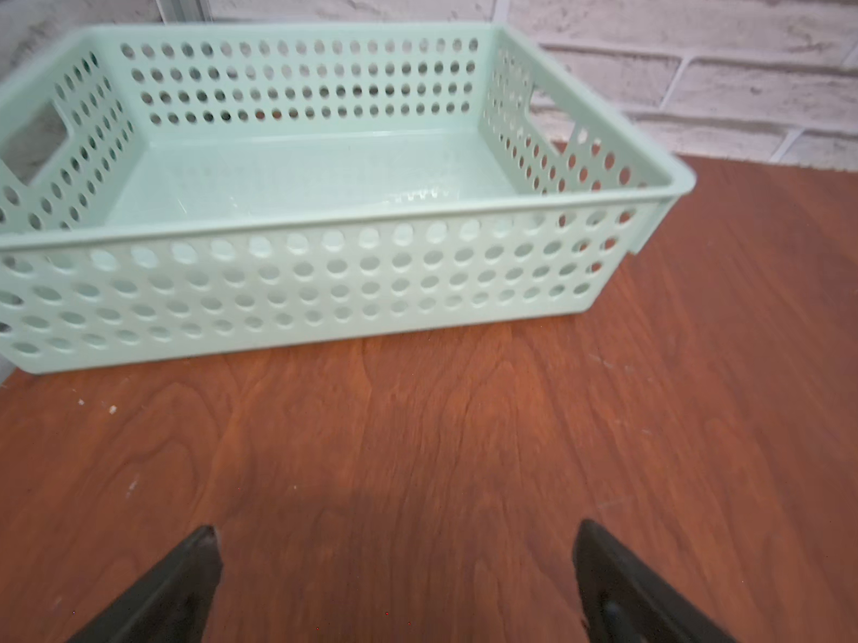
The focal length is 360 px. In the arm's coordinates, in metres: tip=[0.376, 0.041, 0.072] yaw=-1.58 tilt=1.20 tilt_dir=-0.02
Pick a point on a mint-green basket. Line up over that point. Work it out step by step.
Mint-green basket: pixel (290, 185)
Spot straight below the gripper: (398, 575)
Error right in the picture ≈ -0.087 m
Error up in the picture ≈ 0.251 m
Picture right, in the arm's axes = (cos(yaw), sin(yaw)) = (cos(-1.58), sin(-1.58)) = (-0.009, -1.000)
Picture up, in the arm's axes = (-sin(yaw), cos(yaw)) = (1.000, -0.009)
Move = error right × picture right + error up × picture up = -0.087 × (-0.009, -1.000) + 0.251 × (1.000, -0.009) = (0.252, 0.085) m
Goal = tip + move = (0.376, 0.041) + (0.252, 0.085) = (0.628, 0.126) m
Distance to move = √(0.252² + 0.085²) = 0.266 m
Lined up before moving (within 0.02 m)? 0.266 ≥ 0.02, so no
